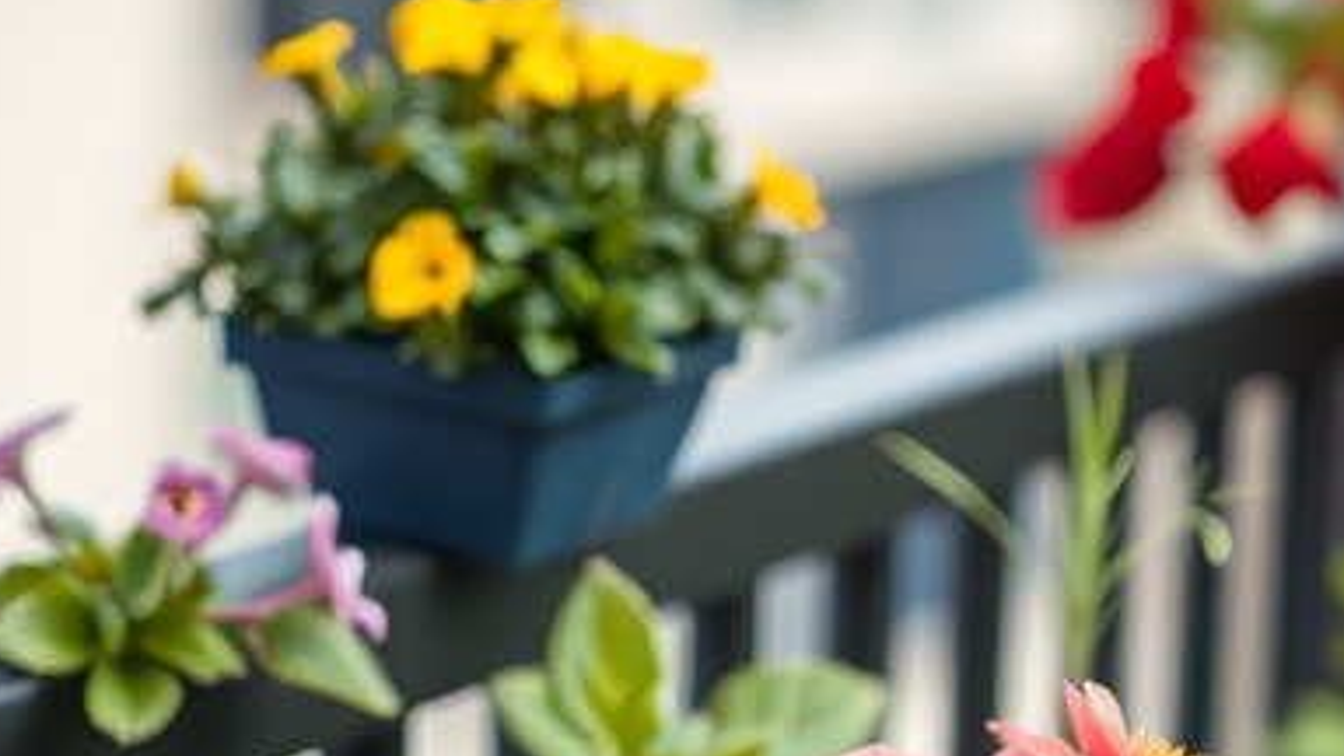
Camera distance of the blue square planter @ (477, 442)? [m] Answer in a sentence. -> The estimated depth of the blue square planter @ (477, 442) from the camera is 1.855 meters.
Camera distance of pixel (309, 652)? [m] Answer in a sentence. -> The estimated depth of pixel (309, 652) from the camera is 1.760 meters.
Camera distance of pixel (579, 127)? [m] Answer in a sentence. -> The estimated depth of pixel (579, 127) from the camera is 1.871 meters.
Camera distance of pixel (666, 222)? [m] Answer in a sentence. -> The estimated depth of pixel (666, 222) from the camera is 1.877 meters.
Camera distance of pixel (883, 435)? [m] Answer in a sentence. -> The estimated depth of pixel (883, 435) from the camera is 2.103 meters.
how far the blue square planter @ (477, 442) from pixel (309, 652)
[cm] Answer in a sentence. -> distance from the blue square planter @ (477, 442) to pixel (309, 652) is roughly 12.7 centimeters
